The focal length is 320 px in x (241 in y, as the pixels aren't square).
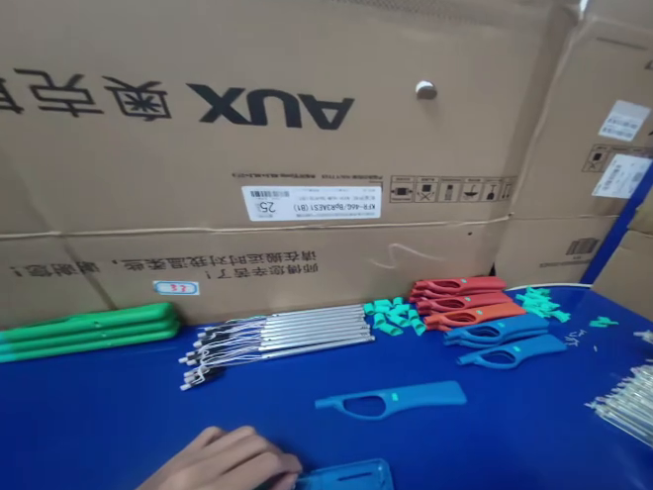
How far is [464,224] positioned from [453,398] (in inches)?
11.18

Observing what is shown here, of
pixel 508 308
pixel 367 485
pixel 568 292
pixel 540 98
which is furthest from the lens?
pixel 568 292

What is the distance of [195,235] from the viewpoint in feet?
1.276

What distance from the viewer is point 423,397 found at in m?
0.281

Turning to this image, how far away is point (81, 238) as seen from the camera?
393 mm

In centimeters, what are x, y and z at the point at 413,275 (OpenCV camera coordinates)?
(12.9, 5.9, 45.7)

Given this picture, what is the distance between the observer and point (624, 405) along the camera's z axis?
235 millimetres

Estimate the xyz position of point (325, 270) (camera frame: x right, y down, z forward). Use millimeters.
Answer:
(0, 46, 435)

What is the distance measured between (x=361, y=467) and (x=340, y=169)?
363 mm

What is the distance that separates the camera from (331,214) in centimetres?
38.5

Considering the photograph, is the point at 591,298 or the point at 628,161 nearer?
the point at 628,161

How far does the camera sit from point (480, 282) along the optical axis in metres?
0.444

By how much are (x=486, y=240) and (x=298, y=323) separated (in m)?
0.311

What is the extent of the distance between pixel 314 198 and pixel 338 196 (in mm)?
26

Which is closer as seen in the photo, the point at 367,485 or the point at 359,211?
the point at 367,485

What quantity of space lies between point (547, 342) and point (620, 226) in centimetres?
30.7

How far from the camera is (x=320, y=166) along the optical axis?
35.6cm

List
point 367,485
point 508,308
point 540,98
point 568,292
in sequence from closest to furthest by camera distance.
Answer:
point 367,485, point 540,98, point 508,308, point 568,292

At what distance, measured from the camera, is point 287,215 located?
384 millimetres

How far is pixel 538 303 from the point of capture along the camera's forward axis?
43.1 centimetres

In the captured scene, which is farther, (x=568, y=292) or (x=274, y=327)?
(x=568, y=292)

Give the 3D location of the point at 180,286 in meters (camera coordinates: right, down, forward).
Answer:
(-0.169, 0.070, 0.429)

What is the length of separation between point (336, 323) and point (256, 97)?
32.5 centimetres
